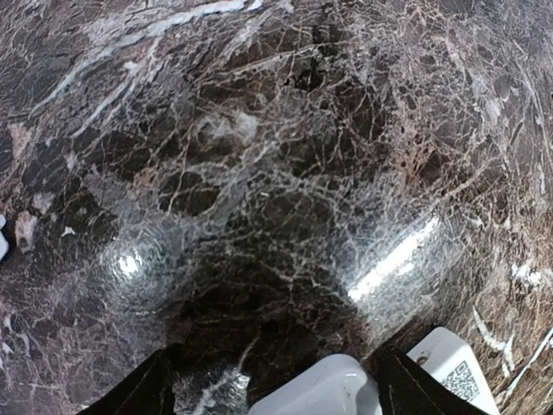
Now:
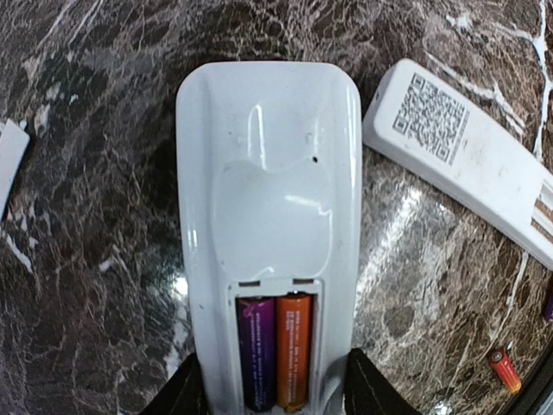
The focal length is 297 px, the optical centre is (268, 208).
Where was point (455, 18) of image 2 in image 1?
[519, 266]
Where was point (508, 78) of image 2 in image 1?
[526, 328]
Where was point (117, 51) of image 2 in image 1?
[136, 197]
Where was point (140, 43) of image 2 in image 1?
[171, 203]
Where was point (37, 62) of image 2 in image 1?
[27, 137]
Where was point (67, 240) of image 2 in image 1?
[48, 371]
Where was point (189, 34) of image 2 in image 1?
[242, 223]
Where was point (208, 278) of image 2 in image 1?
out of view
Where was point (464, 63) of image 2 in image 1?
[498, 318]
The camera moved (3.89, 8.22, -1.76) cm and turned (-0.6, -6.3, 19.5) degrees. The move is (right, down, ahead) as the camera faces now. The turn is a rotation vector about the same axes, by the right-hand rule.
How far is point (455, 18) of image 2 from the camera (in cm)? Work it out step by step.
In image 1: (519, 266)
Lens distortion: too large to triangulate
Depth by eye ≈ 11.1 cm
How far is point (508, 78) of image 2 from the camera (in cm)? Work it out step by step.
In image 1: (526, 328)
Lens distortion: too large to triangulate
Depth by eye ≈ 11.3 cm
